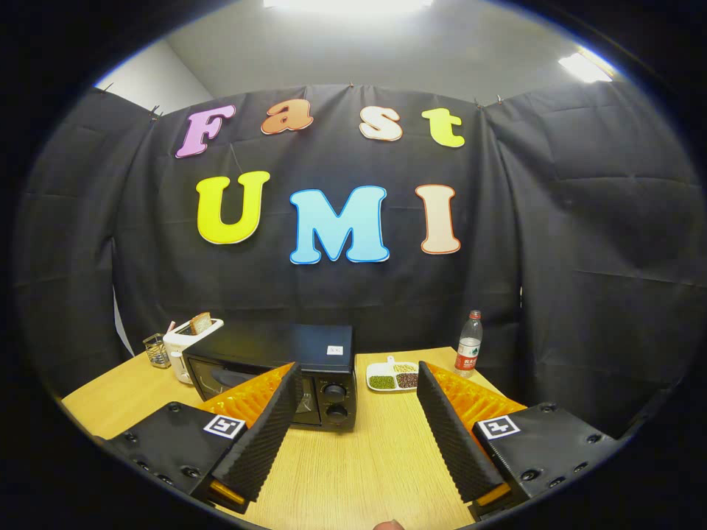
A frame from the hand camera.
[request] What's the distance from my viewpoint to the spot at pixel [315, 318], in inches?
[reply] 33.5 in
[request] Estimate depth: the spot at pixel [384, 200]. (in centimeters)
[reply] 88.8 cm
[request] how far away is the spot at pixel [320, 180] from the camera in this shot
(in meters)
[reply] 0.878 m
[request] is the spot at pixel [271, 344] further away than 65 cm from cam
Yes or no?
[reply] no
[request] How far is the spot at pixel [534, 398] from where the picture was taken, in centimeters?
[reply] 56.1 cm
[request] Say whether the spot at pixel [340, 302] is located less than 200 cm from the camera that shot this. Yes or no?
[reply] yes
